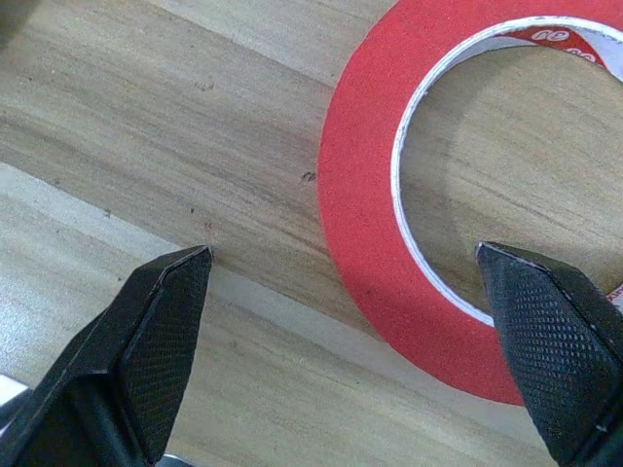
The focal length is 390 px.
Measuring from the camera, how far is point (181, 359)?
0.08 meters

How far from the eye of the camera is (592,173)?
0.357 feet

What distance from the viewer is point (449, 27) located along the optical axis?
0.10m

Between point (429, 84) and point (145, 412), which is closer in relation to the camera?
point (145, 412)

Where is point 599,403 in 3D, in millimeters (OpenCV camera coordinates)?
(46, 27, 61)

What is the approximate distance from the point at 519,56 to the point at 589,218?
5.0 centimetres

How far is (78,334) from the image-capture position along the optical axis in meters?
0.07

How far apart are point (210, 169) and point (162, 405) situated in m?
0.06

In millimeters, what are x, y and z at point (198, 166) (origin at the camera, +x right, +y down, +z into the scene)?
(-30, -18, 108)

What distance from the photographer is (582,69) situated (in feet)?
0.35

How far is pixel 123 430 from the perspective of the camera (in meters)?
0.06

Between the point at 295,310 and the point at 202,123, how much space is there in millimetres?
59

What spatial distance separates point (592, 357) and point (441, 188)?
0.06 metres

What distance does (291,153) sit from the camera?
0.354 ft

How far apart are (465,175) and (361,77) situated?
3.9 cm

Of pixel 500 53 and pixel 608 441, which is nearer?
pixel 608 441

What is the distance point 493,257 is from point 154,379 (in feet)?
0.25

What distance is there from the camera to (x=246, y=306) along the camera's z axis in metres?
0.11

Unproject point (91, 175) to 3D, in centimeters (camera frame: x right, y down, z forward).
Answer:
(-6.0, -1.6, 10.7)

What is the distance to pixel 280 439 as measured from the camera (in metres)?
0.11

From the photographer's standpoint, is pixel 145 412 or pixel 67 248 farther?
pixel 67 248
